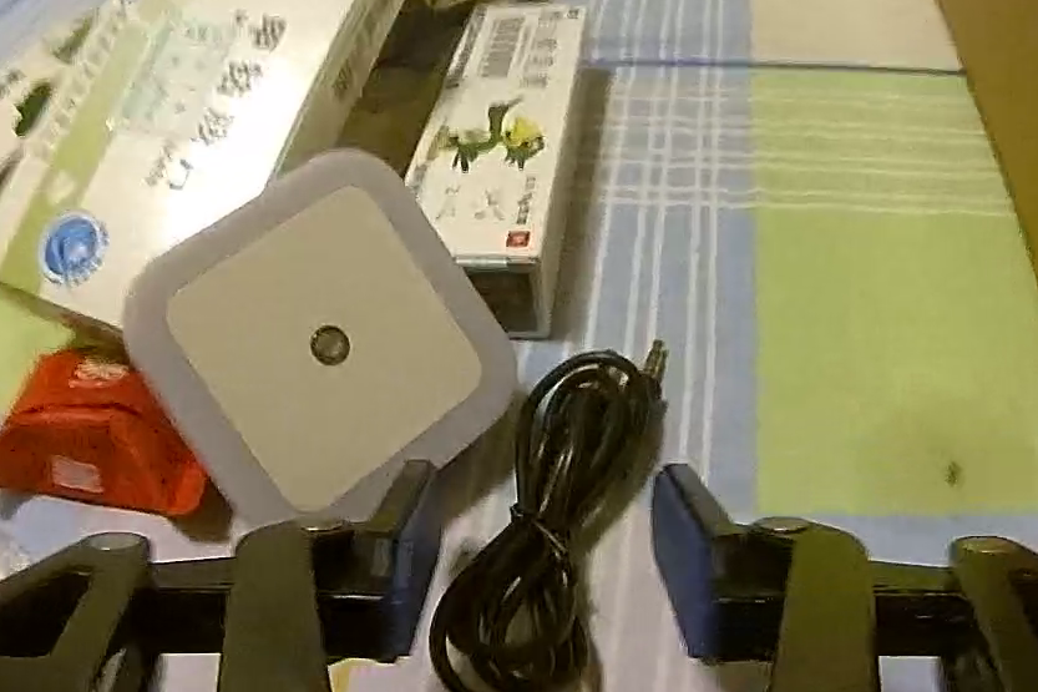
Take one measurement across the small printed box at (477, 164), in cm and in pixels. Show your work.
True span: about 4.1 cm
Edges: (412, 158), (568, 173)
Span in the image = sqrt((568 - 412)^2 + (173 - 158)^2) = 157 px
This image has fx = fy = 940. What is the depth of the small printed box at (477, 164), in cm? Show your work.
Depth = focal length * true span / span in the image = 940 * 4.1 / 157 = 24.5 cm
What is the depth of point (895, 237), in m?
0.241
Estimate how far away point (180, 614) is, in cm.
7.9
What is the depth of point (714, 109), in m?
0.292
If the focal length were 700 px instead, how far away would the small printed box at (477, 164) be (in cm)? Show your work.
Depth = focal length * true span / span in the image = 700 * 4.1 / 157 = 18.3 cm
